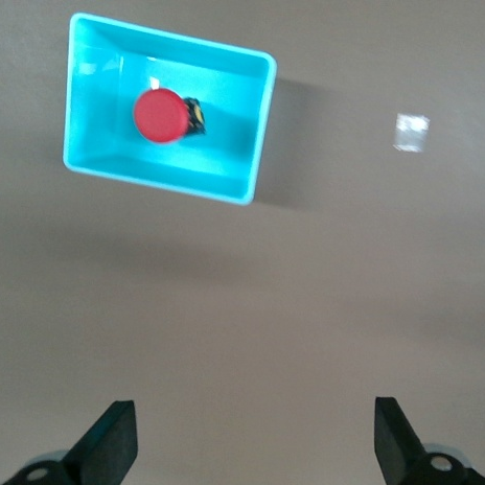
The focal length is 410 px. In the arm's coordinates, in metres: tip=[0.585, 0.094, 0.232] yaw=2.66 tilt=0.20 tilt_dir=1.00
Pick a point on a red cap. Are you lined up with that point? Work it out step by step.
Red cap: pixel (160, 110)
Spot straight below the gripper: (276, 249)
Gap right in the picture: about -0.076 m
Gap up in the picture: about 0.126 m
Picture right, in the arm's axes = (cos(yaw), sin(yaw)) = (cos(2.66), sin(2.66)) = (-0.886, 0.463)
Picture up, in the arm's axes = (-sin(yaw), cos(yaw)) = (-0.463, -0.886)
Move = gap right * picture right + gap up * picture up = -0.076 * (-0.886, 0.463) + 0.126 * (-0.463, -0.886) = (0.009, -0.147) m
Goal = tip + move = (0.585, 0.094) + (0.009, -0.147) = (0.594, -0.053) m
Length of the move = sqrt(0.009^2 + (-0.147)^2) = 0.147 m
Lined up (within 0.02 m)? 0.147 >= 0.02, so no
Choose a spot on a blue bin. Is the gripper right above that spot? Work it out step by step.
Blue bin: pixel (120, 60)
Spot straight below the gripper: (276, 249)
Gap right in the picture: about -0.129 m
Gap up in the picture: about 0.173 m
Picture right, in the arm's axes = (cos(yaw), sin(yaw)) = (cos(2.66), sin(2.66)) = (-0.886, 0.463)
Picture up, in the arm's axes = (-sin(yaw), cos(yaw)) = (-0.463, -0.886)
Move = gap right * picture right + gap up * picture up = -0.129 * (-0.886, 0.463) + 0.173 * (-0.463, -0.886) = (0.034, -0.213) m
Goal = tip + move = (0.585, 0.094) + (0.034, -0.213) = (0.619, -0.119) m
Length of the move = sqrt(0.034^2 + (-0.213)^2) = 0.216 m
Lined up (within 0.02 m)? 0.216 >= 0.02, so no
